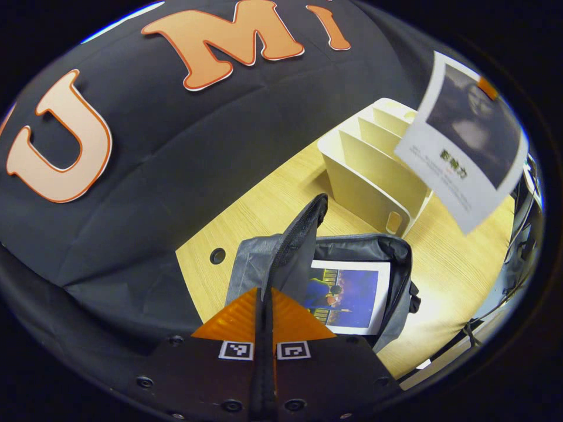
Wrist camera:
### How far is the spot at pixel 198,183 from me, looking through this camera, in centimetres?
47.2

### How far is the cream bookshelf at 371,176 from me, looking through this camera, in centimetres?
41.6

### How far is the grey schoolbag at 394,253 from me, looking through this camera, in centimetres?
32.4

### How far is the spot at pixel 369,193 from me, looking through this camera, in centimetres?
33.0

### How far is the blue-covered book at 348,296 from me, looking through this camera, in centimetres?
32.2

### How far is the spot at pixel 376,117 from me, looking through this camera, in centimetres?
41.3

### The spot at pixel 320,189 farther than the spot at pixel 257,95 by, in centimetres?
14.9

